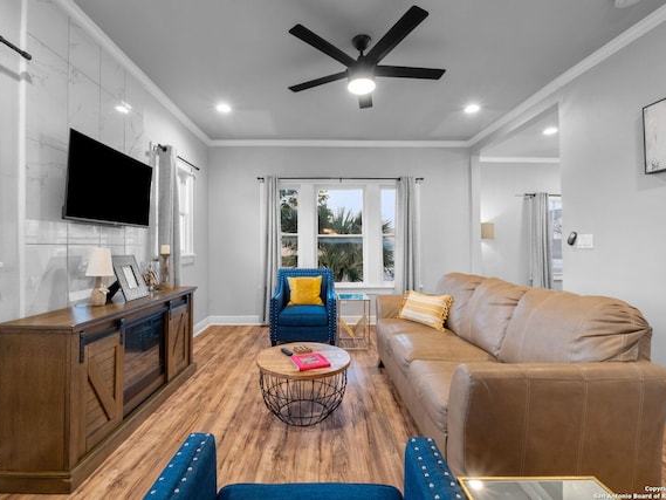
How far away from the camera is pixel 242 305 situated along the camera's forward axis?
4.83m

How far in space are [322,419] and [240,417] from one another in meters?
0.58

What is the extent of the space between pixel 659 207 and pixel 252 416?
320 centimetres

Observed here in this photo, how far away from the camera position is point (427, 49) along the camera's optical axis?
2685 mm

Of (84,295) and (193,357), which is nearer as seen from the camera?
(84,295)

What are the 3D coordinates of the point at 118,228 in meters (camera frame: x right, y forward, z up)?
(-1.83, 2.67, 0.18)

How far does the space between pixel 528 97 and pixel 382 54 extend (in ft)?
7.47

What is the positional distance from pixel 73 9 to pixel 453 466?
3.48 metres

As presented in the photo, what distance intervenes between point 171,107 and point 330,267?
3004 mm

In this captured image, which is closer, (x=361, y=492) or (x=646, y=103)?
(x=361, y=492)

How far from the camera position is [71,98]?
7.04 ft

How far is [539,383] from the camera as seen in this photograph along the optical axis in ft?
4.35

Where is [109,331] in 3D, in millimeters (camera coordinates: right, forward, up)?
(-1327, 1851, -485)

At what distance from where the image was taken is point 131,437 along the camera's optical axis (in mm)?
1986

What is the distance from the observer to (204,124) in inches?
164

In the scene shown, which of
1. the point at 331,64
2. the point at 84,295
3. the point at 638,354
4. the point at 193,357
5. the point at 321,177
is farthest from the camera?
the point at 321,177

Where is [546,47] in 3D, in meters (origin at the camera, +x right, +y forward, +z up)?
(1.73, 2.72, 1.66)

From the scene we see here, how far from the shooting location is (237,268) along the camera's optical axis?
15.9 feet

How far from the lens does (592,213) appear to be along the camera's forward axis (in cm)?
291

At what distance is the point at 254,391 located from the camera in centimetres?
265

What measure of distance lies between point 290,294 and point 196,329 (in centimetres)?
140

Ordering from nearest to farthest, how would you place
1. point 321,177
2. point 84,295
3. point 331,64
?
point 84,295, point 331,64, point 321,177

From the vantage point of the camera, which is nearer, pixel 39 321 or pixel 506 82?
pixel 39 321
